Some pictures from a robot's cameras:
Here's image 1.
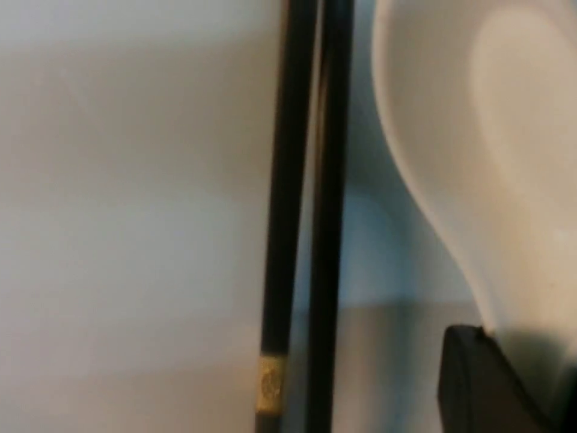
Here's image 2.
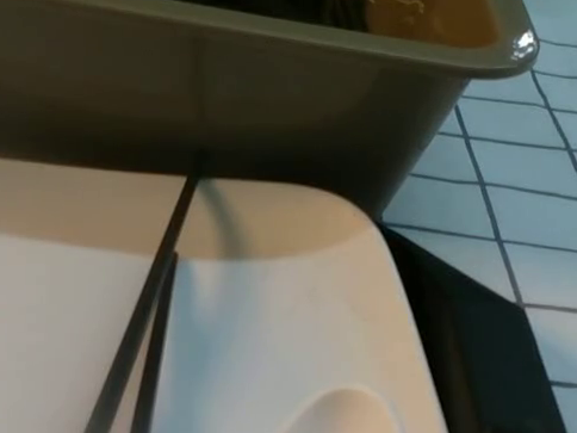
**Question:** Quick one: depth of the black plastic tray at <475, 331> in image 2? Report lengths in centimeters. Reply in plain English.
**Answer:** Seen from the camera, the black plastic tray at <475, 331> in image 2 lies at a depth of 33.7 centimeters.

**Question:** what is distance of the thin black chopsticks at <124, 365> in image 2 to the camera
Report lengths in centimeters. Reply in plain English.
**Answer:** The z-distance from the camera to the thin black chopsticks at <124, 365> in image 2 is 31.9 centimeters.

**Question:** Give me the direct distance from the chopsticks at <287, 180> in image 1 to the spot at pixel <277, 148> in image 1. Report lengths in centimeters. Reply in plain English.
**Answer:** The chopsticks at <287, 180> in image 1 and the spot at pixel <277, 148> in image 1 sit about 0.7 centimeters from each other.

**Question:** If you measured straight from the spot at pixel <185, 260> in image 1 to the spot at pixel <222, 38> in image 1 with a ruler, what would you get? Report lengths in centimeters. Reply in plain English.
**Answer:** Straight-line distance, the spot at pixel <185, 260> in image 1 to the spot at pixel <222, 38> in image 1: 5.1 centimeters.

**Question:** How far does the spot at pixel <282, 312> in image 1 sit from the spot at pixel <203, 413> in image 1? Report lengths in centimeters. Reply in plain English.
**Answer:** From the spot at pixel <203, 413> in image 1 to the spot at pixel <282, 312> in image 1 it is 4.4 centimeters.

